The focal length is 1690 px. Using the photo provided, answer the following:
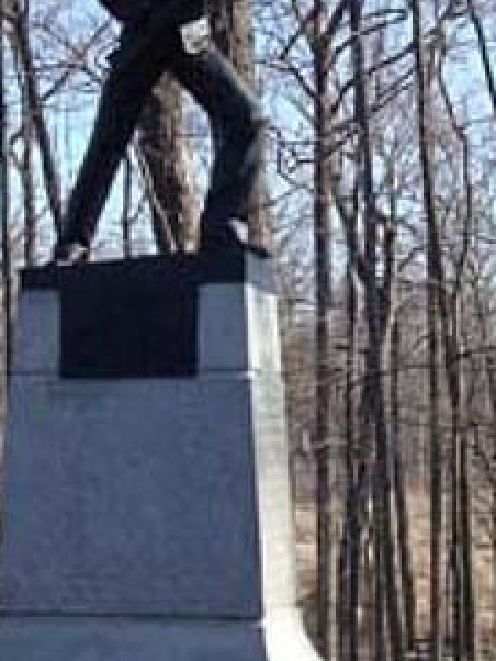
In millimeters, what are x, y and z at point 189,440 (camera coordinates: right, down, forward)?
(-199, 376, 5766)

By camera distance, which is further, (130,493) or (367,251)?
(367,251)

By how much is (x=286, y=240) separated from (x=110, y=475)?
15.3 meters

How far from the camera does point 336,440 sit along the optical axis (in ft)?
53.9

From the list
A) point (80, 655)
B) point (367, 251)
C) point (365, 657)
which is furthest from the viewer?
point (365, 657)

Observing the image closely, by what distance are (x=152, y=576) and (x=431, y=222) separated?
11371 millimetres

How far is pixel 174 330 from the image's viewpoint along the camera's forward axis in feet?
19.2

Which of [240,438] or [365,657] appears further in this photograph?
[365,657]

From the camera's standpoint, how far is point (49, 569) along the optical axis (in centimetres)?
580

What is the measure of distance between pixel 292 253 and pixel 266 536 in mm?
16492

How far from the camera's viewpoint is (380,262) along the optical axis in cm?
1899

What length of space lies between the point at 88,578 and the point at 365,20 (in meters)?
12.5

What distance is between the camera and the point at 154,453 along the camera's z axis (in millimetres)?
5779

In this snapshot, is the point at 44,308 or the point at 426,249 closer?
the point at 44,308

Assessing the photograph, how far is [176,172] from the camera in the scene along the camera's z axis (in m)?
11.2

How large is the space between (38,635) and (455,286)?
12.3 meters

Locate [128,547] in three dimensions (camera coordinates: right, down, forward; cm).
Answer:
(-41, 74, 575)

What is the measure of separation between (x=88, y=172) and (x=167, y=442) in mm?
1183

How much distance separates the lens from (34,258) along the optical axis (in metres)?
19.8

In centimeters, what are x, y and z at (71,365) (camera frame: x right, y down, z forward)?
(-62, 12, 592)

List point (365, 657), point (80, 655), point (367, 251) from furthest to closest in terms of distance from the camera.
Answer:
point (365, 657) > point (367, 251) > point (80, 655)

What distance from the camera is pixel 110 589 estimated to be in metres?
5.74

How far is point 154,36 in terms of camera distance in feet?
20.2
